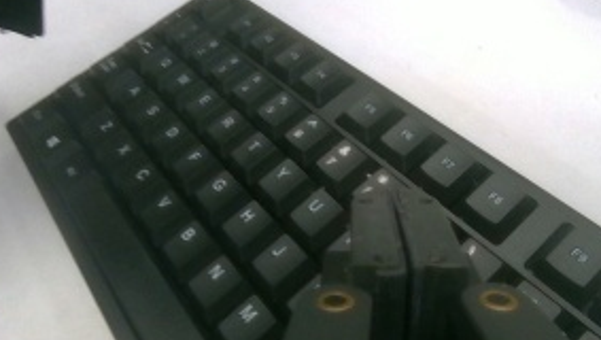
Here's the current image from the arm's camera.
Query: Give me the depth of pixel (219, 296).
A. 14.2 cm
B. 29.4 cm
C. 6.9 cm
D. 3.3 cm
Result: A
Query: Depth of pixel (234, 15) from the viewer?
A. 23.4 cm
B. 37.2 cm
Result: A
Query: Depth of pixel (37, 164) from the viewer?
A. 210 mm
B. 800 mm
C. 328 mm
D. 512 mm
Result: A
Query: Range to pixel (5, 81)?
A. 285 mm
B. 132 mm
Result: A
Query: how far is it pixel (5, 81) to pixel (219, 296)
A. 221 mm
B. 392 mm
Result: A
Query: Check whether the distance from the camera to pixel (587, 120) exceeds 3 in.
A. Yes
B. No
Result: A
